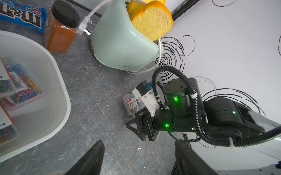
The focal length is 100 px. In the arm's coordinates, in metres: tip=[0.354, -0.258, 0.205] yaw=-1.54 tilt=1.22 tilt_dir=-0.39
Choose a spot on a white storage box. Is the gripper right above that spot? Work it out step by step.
White storage box: pixel (60, 84)
Spot straight below the gripper: (70, 149)
Offset right in the image ~ -0.066 m
Offset up in the image ~ 0.092 m
Image right, in the arm's axes = (cos(yaw), sin(yaw)) = (cos(-1.54), sin(-1.54)) = (0.031, -1.000)
Image up, in the arm's axes = (-sin(yaw), cos(yaw)) = (1.000, 0.031)
Move = offset right * image right + offset up * image up = -0.066 * (0.031, -1.000) + 0.092 * (1.000, 0.031) = (0.090, 0.069) m
Target = tip + move = (0.354, -0.258) + (0.090, 0.069) = (0.444, -0.189) m
Length of the move = sqrt(0.090**2 + 0.069**2) = 0.113 m
Lined up (within 0.02 m)? 0.113 >= 0.02, so no
